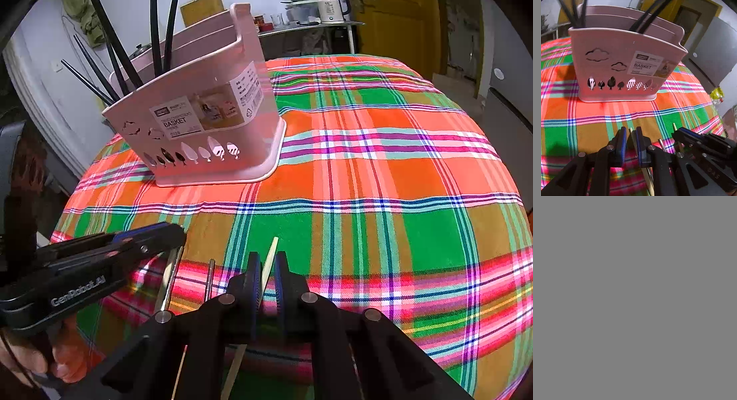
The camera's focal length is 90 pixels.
What's the distance to the spot at x=594, y=88 from the camera position? Round it. Say it as you would aloud.
Five inches.

What's the camera depth reading for the spot at x=707, y=143? Round it. Say it as you would aloud.
Four inches.

Tell me the distance from the viewpoint to the spot at x=620, y=145. Round it. Say it as you would aloud.
Three inches.

How far is the chopstick at x=633, y=135 away from the spot at x=708, y=134? Round it. Say it as you would aloud.
Five inches.

The spot at x=613, y=101 vs the chopstick at x=633, y=135, which is nearer the lens?
The chopstick at x=633, y=135.

Report the depth value at the spot at x=672, y=141. Round it. Say it as you would aloud.
Five inches.

